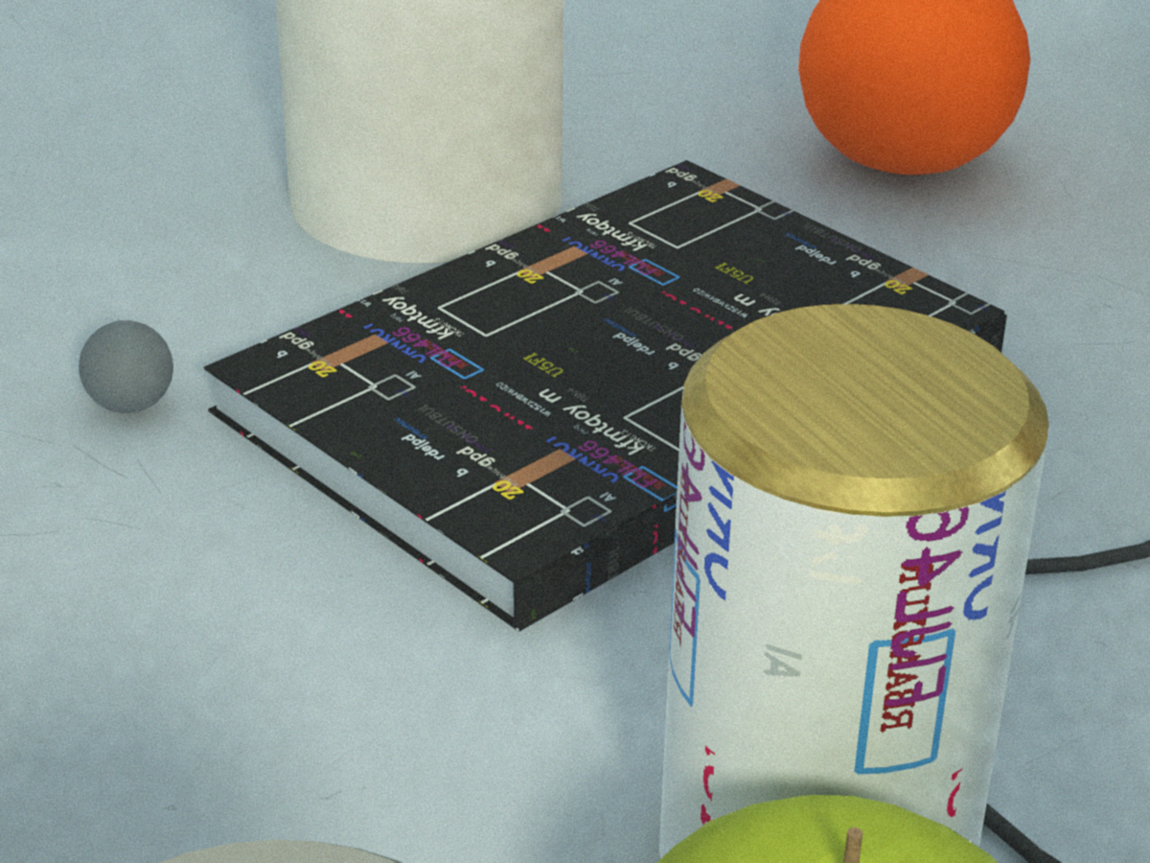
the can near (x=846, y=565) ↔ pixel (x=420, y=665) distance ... 16.6 cm
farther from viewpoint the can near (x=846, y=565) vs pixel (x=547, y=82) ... pixel (x=547, y=82)
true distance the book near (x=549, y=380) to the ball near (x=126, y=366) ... 11.5 cm
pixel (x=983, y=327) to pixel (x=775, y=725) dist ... 25.0 cm
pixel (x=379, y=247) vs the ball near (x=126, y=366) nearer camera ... the ball near (x=126, y=366)
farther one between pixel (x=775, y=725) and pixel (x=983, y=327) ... pixel (x=983, y=327)
